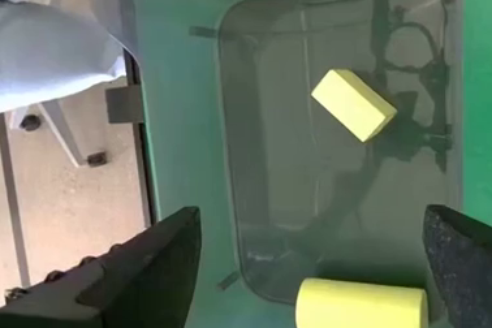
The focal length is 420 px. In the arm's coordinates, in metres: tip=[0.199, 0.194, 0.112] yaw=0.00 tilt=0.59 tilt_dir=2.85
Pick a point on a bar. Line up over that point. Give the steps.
Bar: pixel (355, 104)
Where the gripper would land: (416, 151)
Offset right in the image ≈ -0.020 m
Offset up in the image ≈ 0.024 m
Image right, in the arm's axes = (cos(yaw), sin(yaw)) = (cos(0.00), sin(0.00)) = (1.000, 0.000)
Image up, in the arm's axes = (-sin(yaw), cos(yaw)) = (0.000, 1.000)
Move = offset right × image right + offset up × image up = -0.020 × (1.000, 0.000) + 0.024 × (0.000, 1.000) = (-0.020, 0.024) m
Goal = tip + move = (0.199, 0.194) + (-0.020, 0.024) = (0.179, 0.218) m
Distance to move = √((-0.020)² + 0.024²) = 0.031 m
Lined up already (within 0.02 m)? 0.031 ≥ 0.02, so no
